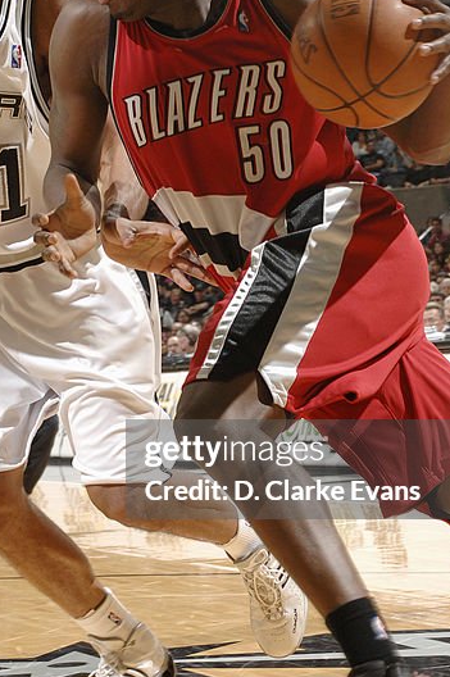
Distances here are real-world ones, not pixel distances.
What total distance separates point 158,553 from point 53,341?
2945 mm

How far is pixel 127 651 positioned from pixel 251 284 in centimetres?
122

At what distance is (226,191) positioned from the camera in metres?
2.51

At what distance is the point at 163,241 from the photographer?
2.65 metres

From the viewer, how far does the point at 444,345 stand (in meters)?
8.25

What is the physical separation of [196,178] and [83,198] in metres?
0.22

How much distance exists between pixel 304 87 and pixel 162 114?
13.1 inches

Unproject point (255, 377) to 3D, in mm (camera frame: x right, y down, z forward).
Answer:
(54, 68, 2325)

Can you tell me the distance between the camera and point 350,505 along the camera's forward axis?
8.01 metres

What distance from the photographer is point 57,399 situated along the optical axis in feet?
11.0

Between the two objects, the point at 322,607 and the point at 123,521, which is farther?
the point at 123,521

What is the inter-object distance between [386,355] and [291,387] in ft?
0.61

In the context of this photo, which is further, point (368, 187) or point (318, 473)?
point (318, 473)

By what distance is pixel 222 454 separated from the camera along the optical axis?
223 centimetres

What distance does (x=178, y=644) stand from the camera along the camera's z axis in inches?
157

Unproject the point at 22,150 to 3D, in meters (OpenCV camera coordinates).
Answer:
(-0.51, -0.47, 3.26)

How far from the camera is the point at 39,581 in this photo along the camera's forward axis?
317cm

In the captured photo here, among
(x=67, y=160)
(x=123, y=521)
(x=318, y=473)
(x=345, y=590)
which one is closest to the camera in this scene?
(x=345, y=590)

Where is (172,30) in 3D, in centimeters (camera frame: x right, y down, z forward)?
(-10, -59, 249)

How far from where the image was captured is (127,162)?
300 cm

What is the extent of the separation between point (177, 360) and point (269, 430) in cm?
832

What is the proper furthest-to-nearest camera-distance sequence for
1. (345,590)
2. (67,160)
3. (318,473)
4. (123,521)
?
(318,473)
(123,521)
(67,160)
(345,590)

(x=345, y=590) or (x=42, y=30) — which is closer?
(x=345, y=590)
